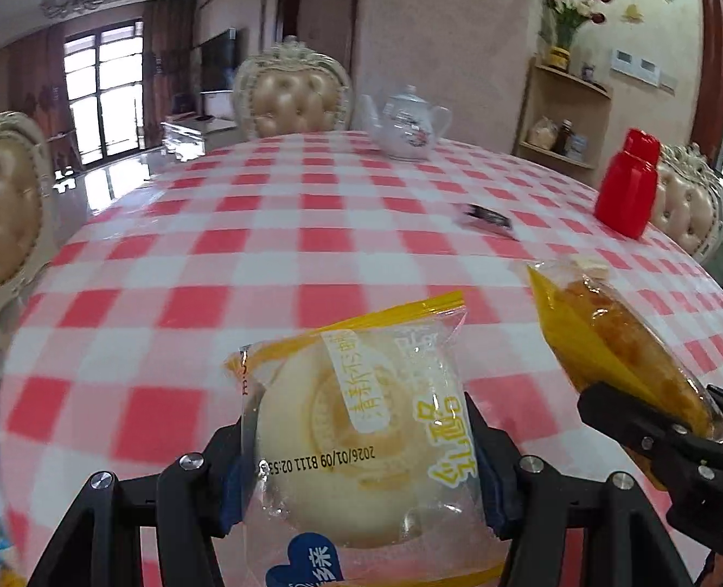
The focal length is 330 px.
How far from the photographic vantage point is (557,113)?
1.07 m

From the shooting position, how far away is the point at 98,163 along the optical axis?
133.18 inches

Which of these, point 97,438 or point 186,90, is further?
point 186,90

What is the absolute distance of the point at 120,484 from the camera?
0.06 m

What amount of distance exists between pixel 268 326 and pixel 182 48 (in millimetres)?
5184

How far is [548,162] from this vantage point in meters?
1.15

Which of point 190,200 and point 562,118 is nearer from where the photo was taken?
point 190,200

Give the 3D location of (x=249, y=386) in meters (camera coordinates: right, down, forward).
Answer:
(-0.035, 0.028, 0.096)

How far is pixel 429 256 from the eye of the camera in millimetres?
344

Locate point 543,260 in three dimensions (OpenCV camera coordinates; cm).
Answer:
(22.8, -4.4, 37.5)

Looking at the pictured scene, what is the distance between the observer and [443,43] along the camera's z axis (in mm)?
1140

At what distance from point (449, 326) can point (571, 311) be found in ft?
0.17

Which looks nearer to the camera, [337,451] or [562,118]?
[337,451]

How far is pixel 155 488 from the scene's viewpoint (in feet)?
0.21

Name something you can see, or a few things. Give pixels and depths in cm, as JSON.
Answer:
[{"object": "white teapot", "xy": [407, 126], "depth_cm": 62.0}, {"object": "checked table", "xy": [312, 239], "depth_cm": 34.8}, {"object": "red jug", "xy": [627, 191], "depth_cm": 48.4}]

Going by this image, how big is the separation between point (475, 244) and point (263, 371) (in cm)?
33.9

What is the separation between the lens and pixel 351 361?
3.65 inches

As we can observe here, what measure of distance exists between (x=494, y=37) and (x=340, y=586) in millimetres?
1529
